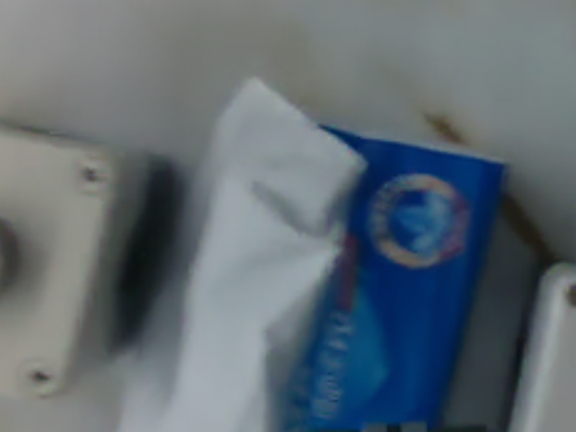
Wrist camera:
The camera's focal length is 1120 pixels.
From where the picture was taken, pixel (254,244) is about 13.8 in away.
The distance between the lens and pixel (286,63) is 16.1 in.
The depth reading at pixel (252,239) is 13.8 in.
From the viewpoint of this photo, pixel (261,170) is 13.9 in away.
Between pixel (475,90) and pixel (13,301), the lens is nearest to pixel (13,301).
